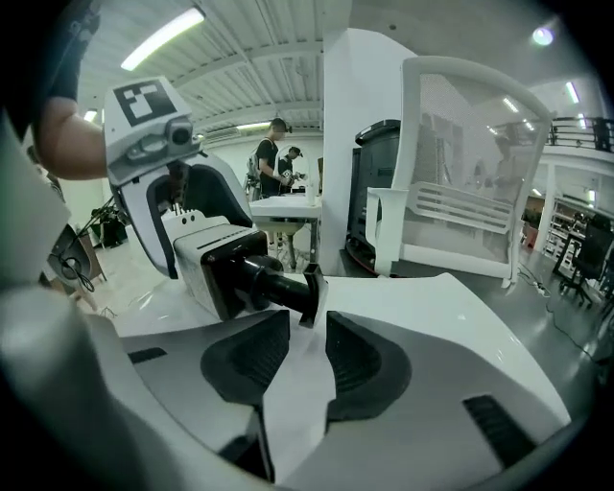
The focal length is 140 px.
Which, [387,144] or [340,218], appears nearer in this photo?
[387,144]

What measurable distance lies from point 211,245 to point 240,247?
0.96 inches

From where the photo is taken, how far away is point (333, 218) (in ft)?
4.446

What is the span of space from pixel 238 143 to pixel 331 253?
15.661 ft

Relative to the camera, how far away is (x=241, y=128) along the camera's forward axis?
3.268m

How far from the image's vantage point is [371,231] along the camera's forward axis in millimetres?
613

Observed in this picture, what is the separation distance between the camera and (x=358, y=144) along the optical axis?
3.467 feet

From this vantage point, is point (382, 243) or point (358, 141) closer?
point (382, 243)

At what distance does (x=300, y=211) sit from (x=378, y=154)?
694mm

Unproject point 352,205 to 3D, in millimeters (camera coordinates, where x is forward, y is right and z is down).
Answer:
(1247, 405, -315)

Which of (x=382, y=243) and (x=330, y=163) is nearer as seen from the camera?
(x=382, y=243)

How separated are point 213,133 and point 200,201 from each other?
5.469 metres

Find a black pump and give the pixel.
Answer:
(273,282)

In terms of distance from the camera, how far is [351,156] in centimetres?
113.9

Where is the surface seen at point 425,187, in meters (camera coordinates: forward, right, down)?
(0.301, 0.303, -0.137)

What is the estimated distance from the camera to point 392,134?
0.696 meters

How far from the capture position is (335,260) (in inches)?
58.20

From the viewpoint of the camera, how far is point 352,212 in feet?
4.153
